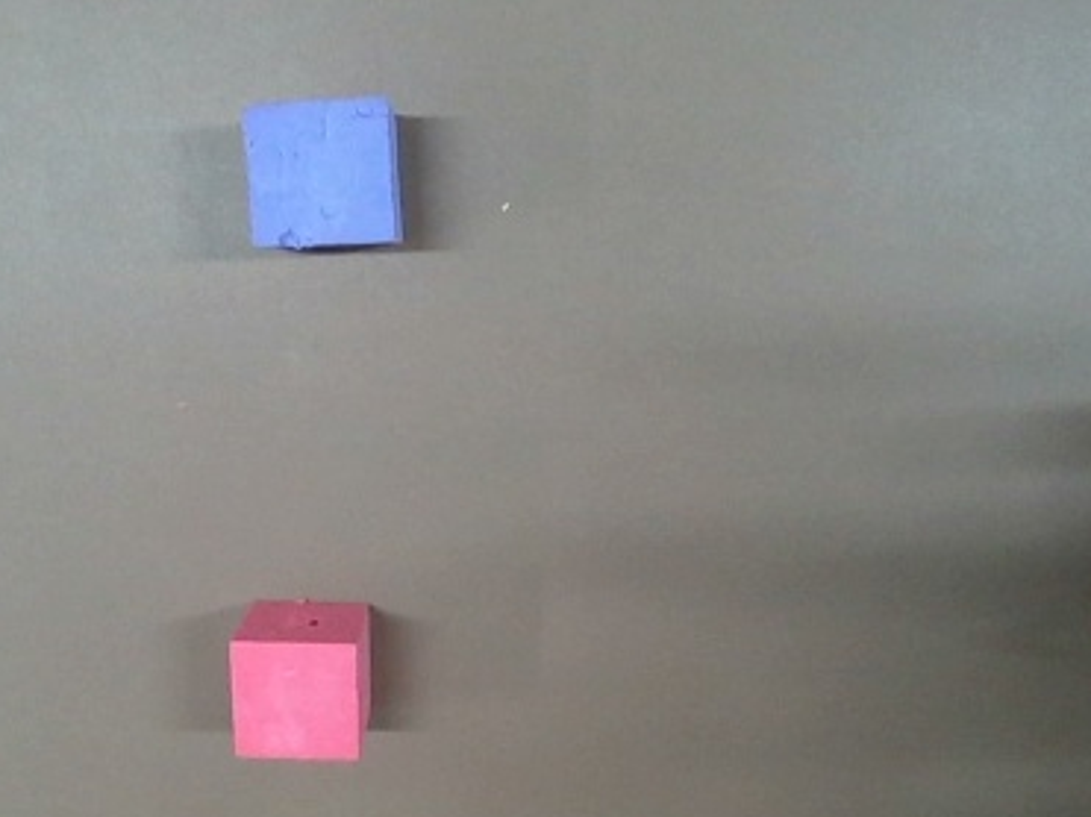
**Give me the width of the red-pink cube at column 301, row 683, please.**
6.6cm

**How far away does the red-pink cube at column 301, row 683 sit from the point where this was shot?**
53.1cm

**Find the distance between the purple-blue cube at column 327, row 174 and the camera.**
47.5cm

